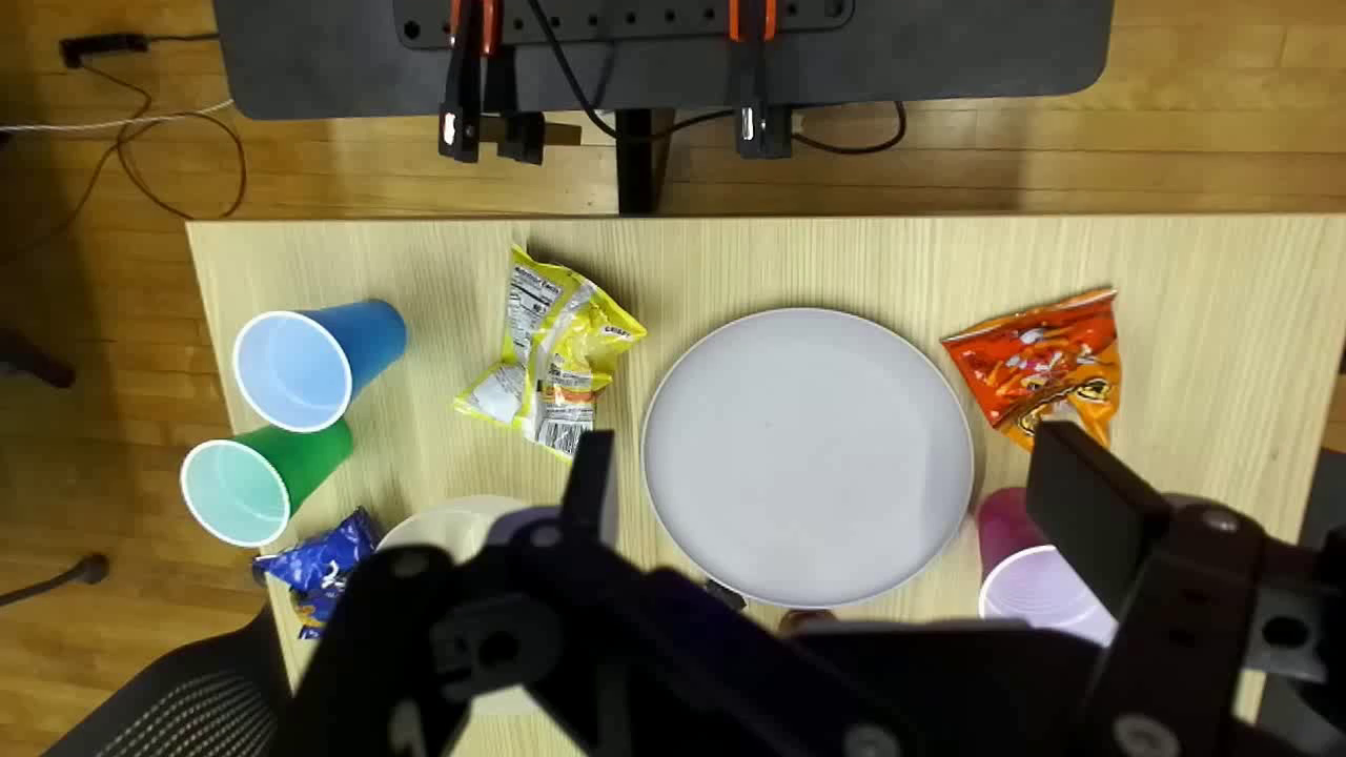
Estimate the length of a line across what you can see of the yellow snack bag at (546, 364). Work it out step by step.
True span ≈ 13.0 cm
Endpoints: (518, 429), (584, 278)
Apparent span = sqrt((584 - 518)^2 + (429 - 278)^2) = 165 px
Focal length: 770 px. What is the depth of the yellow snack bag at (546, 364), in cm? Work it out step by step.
Distance from the camera = focal length * true span / apparent span = 770 * 13.0 / 165 = 60.7 cm
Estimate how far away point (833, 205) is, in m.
1.261
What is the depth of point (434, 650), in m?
0.099
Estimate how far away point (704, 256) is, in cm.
59.9
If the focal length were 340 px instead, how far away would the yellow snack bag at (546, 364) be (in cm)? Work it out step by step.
Distance from the camera = focal length * true span / apparent span = 340 * 13.0 / 165 = 26.8 cm
